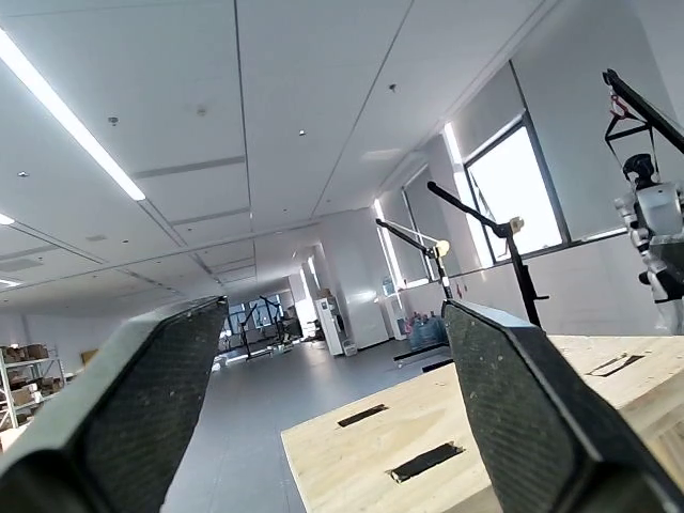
Operator: What's the distance from my viewpoint to the spot at 657,270?
Robot: 149.1 centimeters.
Operator: Quick check: how far is the spot at 657,270 from the spot at 121,348?
Robot: 207.3 centimeters.
Operator: how far is the spot at 659,285 from the spot at 516,452 in real life
Robot: 203.9 centimeters.
Operator: Say the depth of the spot at 121,348.
Robot: 6.2 centimeters.
Operator: Need to know the nearer one: the spot at 516,452 or the spot at 659,285.
Robot: The spot at 516,452.
Operator: Range to the spot at 572,385?
Robot: 5.6 centimeters.
